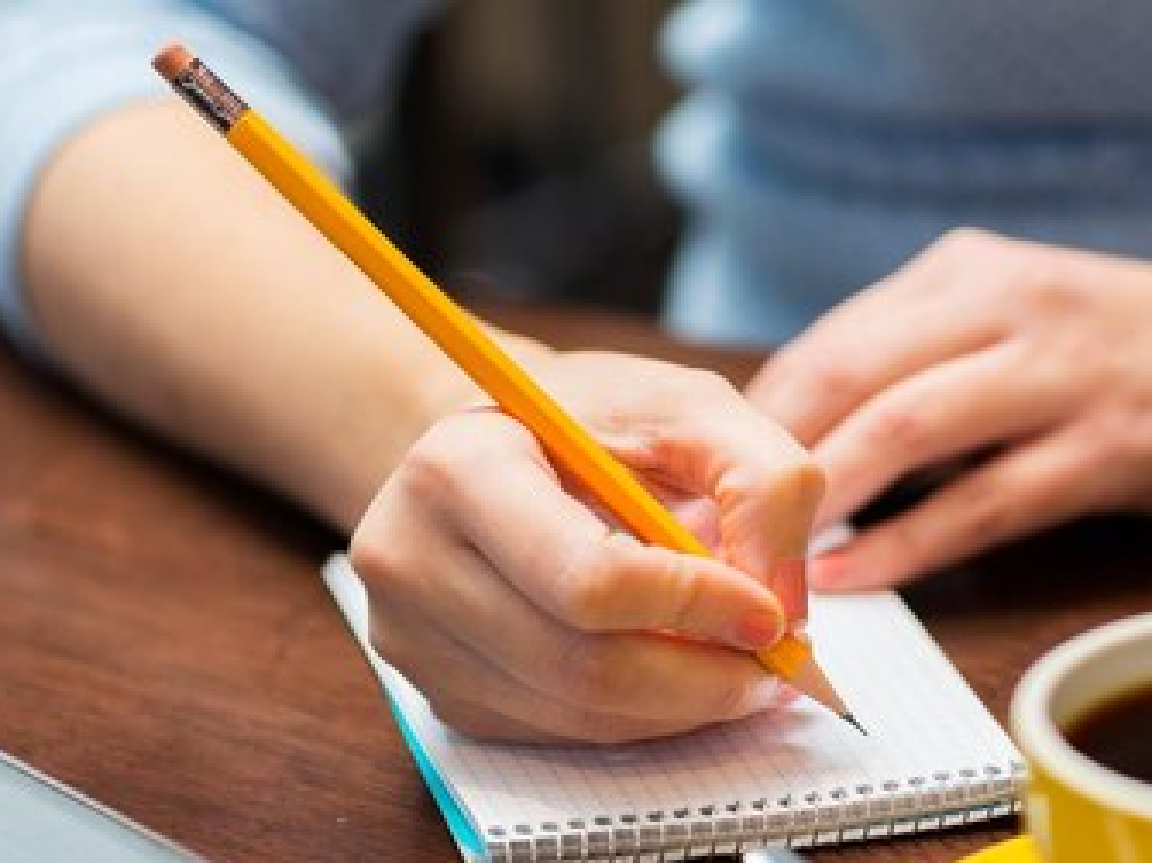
Find the true width of the yellow pencil @ x=459, y=342. -> 0.8 cm
Tell me the distance between the spiral notebook @ x=723, y=761 and the yellow pencil @ x=459, y=342. -> 9.6 cm
What's the z-distance of the spiral notebook @ x=723, y=761 from the camera? -> 82.9 cm
